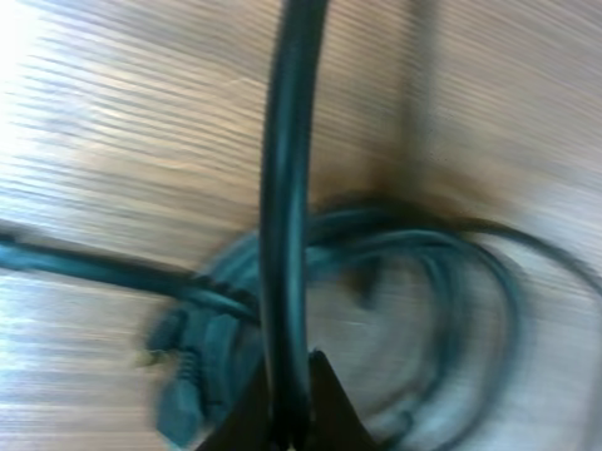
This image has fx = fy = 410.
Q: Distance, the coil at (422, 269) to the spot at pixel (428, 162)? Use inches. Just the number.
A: 1.8
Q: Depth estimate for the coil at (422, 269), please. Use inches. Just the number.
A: 6.8
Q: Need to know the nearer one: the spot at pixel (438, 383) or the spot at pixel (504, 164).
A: spot at pixel (504, 164)
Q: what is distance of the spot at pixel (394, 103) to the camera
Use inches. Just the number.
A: 5.8
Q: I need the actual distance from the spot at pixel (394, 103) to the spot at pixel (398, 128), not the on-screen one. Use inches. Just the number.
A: 0.4
